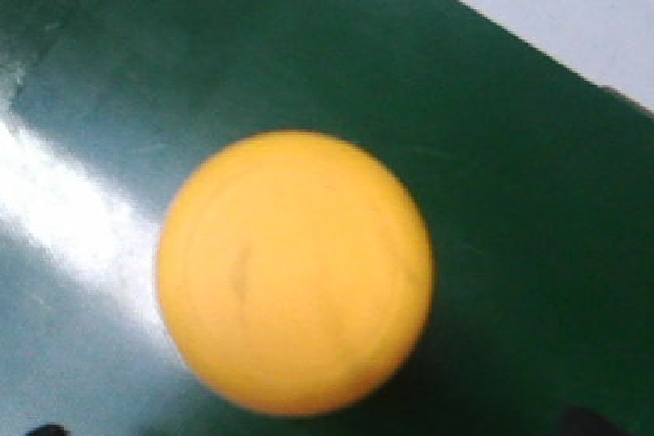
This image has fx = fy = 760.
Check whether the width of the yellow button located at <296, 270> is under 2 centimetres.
no
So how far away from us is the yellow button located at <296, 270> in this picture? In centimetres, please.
10.9 centimetres
